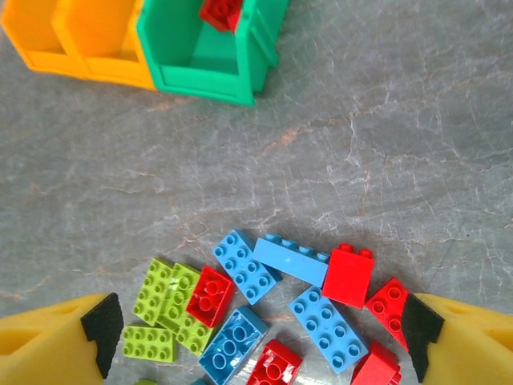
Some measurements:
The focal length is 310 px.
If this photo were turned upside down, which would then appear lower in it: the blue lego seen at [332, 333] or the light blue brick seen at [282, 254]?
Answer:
the light blue brick
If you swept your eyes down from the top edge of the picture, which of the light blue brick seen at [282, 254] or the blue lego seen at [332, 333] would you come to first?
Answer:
the light blue brick
